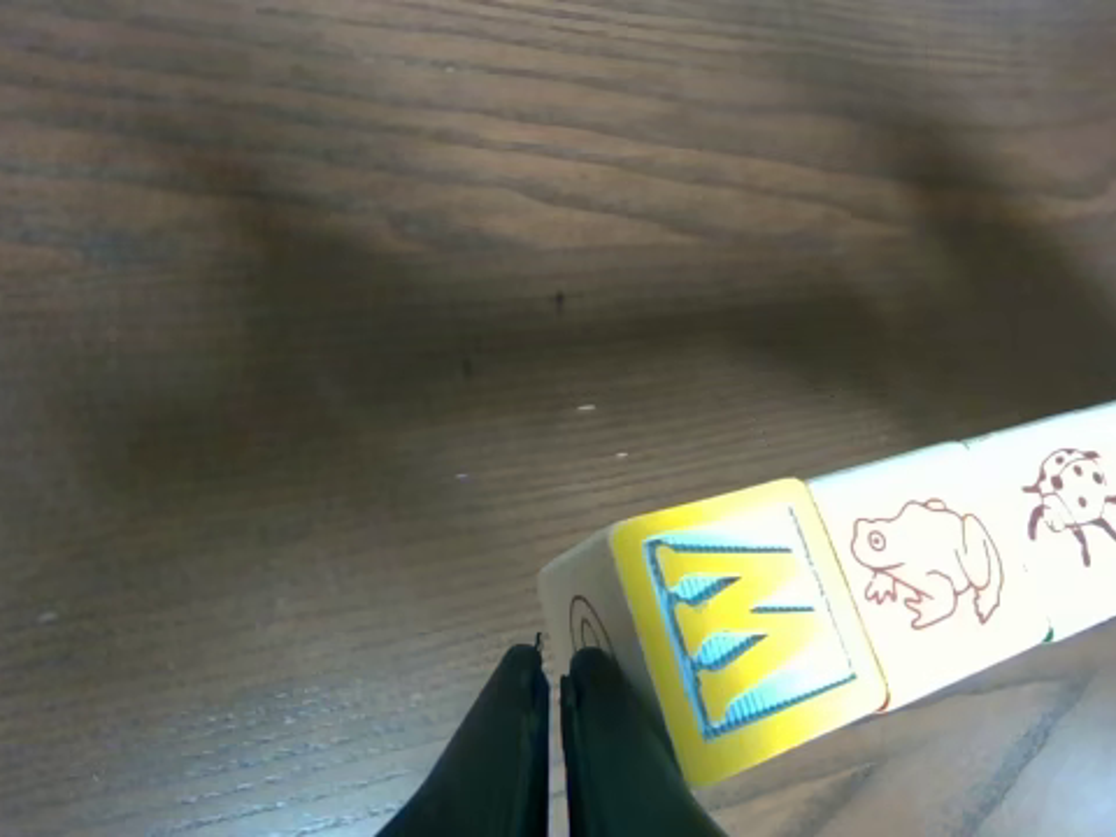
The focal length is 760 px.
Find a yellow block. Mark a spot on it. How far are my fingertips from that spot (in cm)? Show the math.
Where the fingertips would meet: at (552, 687), depth ≈ 9.5 cm
Yellow block: at (756, 652), depth ≈ 8.7 cm
Forward = object depth - fingertip depth = 8.7 - 9.5 = -0.8 cm
Right of the fingertips ≈ 2.4 cm
Down from the fingertips ≈ -0.7 cm
Distance = √(forward² + right² + down²) = √((-0.8)² + 2.4² + (-0.7)²) = 2.6 cm
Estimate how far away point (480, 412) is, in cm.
21.7
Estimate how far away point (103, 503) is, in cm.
17.6
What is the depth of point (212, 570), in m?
0.181
